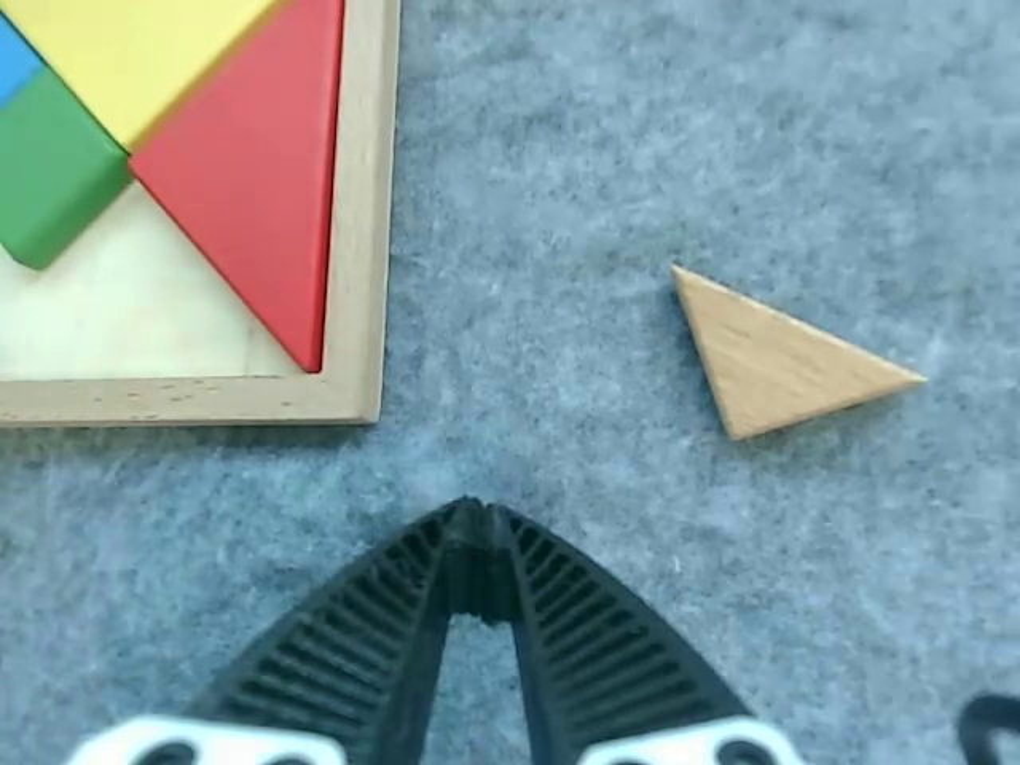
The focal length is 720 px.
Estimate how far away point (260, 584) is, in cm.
14.3
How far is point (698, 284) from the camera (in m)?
0.132
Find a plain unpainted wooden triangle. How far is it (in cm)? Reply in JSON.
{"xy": [783, 357], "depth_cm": 12.6}
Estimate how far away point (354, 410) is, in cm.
14.0
